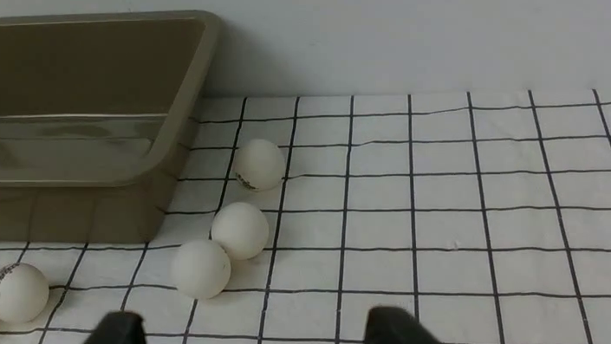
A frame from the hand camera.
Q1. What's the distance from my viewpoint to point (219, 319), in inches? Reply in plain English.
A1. Roughly 20.5 in from the viewpoint.

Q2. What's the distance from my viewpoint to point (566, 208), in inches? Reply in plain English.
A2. Roughly 22.7 in from the viewpoint.

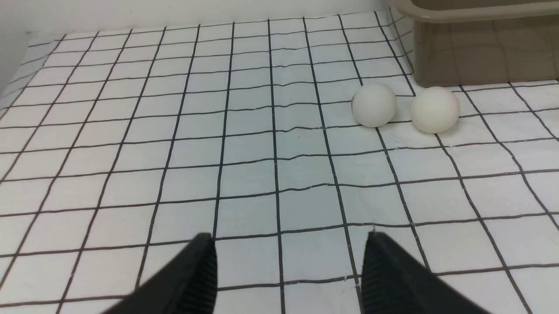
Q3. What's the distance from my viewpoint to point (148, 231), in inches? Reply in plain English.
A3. Roughly 11.6 in from the viewpoint.

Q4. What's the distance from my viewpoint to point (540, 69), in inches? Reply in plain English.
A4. Roughly 15.0 in from the viewpoint.

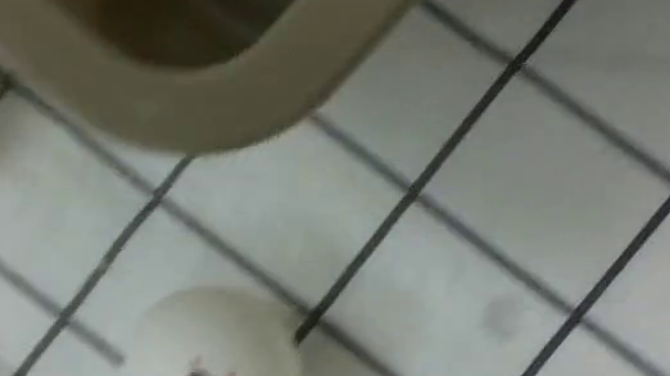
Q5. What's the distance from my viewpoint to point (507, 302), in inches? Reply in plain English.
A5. Roughly 11.0 in from the viewpoint.

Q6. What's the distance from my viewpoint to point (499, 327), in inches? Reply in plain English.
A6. Roughly 10.9 in from the viewpoint.

